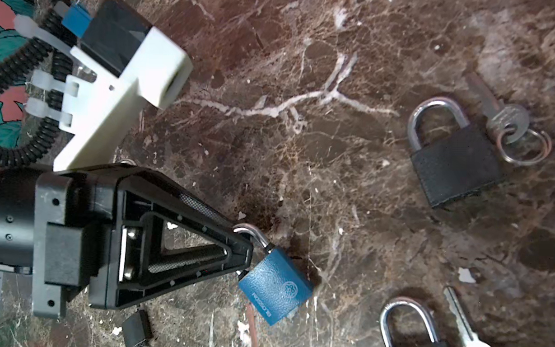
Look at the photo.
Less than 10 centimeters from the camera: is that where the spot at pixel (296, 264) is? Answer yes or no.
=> no
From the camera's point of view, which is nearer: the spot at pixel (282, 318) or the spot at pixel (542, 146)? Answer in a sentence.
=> Of the spot at pixel (282, 318) and the spot at pixel (542, 146), nearest the camera position is the spot at pixel (542, 146).
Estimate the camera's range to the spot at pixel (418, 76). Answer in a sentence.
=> The spot at pixel (418, 76) is at a depth of 18.1 centimeters.
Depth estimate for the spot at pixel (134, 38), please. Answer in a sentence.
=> As far as I can tell, the spot at pixel (134, 38) is 15.7 centimeters from the camera.
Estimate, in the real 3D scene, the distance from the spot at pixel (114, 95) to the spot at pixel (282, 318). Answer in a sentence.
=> Between the spot at pixel (114, 95) and the spot at pixel (282, 318), the distance is 15.9 centimeters.
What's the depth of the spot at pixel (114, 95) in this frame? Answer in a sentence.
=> From the lens, the spot at pixel (114, 95) is about 15.6 centimeters away.
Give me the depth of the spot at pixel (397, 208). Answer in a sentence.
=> The range from the camera to the spot at pixel (397, 208) is 17.1 centimeters.
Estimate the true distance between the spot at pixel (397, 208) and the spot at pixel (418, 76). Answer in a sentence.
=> The straight-line distance between the spot at pixel (397, 208) and the spot at pixel (418, 76) is 7.0 centimeters.
